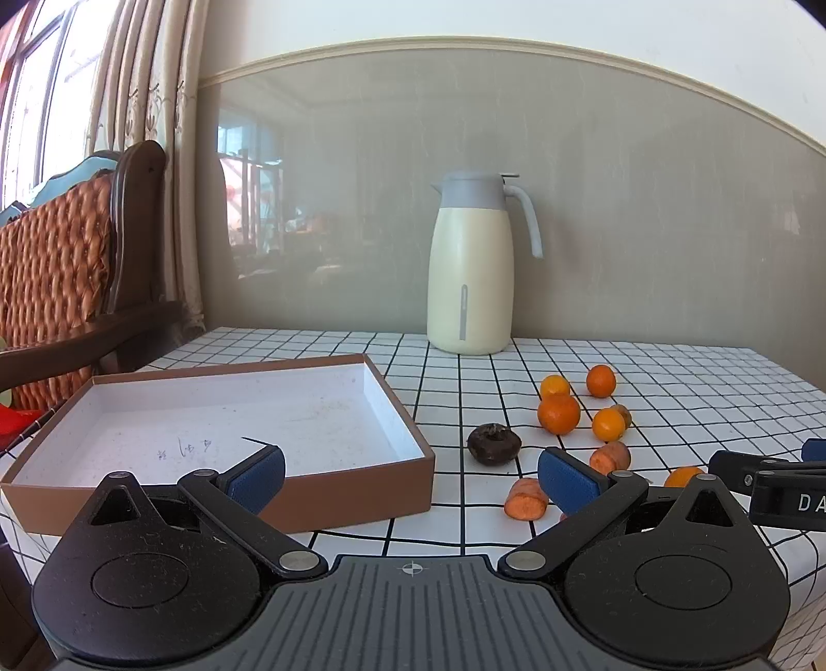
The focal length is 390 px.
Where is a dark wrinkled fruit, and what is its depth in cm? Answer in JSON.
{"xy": [491, 443], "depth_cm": 29.5}
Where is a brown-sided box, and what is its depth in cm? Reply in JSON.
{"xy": [187, 409], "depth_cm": 36.2}
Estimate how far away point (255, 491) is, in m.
0.108
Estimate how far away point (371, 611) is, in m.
0.048
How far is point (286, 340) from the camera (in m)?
0.621
